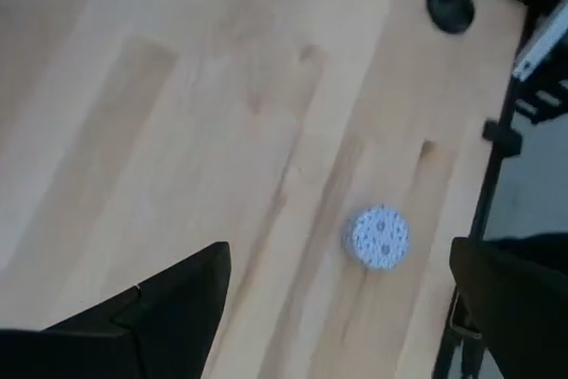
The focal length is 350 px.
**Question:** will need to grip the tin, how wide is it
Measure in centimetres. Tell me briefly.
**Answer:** 6.5 centimetres, roughly.

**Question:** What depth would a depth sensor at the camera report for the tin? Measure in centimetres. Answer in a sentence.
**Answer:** The camera is 32.9 centimetres from the tin.

